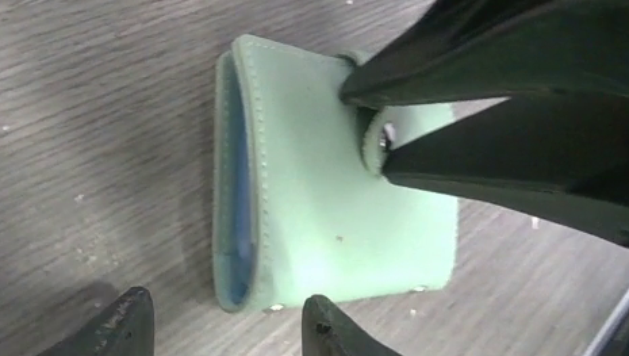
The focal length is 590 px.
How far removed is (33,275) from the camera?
0.127 metres

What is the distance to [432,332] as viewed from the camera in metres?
0.245

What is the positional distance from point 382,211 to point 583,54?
0.090 meters

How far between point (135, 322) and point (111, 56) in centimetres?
6.8

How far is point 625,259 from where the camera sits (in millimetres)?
409

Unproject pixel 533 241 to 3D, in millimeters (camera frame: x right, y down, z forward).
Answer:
(111, 33, 314)

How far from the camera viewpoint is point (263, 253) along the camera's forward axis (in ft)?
0.502

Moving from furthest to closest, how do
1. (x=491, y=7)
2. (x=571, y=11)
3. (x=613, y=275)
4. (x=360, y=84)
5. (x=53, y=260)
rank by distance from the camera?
(x=613, y=275) → (x=360, y=84) → (x=491, y=7) → (x=53, y=260) → (x=571, y=11)

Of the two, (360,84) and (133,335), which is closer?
(133,335)

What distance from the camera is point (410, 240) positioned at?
0.663 feet

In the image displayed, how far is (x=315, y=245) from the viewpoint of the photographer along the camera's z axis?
16.7cm

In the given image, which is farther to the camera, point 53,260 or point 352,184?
point 352,184

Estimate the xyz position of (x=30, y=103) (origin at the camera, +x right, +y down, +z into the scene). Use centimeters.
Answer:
(-6.5, -1.7, 12.9)

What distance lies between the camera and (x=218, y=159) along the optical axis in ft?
0.546

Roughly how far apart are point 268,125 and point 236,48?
0.076ft

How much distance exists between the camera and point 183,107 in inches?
6.31

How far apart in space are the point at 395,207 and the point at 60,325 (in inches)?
4.39

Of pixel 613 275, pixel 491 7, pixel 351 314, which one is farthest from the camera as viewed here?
pixel 613 275

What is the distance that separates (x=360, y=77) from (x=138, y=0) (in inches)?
2.60

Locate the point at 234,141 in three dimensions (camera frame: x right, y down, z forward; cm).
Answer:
(-2.3, -1.0, 16.4)

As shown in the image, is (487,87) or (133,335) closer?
(133,335)

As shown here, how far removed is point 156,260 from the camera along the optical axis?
0.497 feet

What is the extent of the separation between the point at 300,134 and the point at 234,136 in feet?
0.061
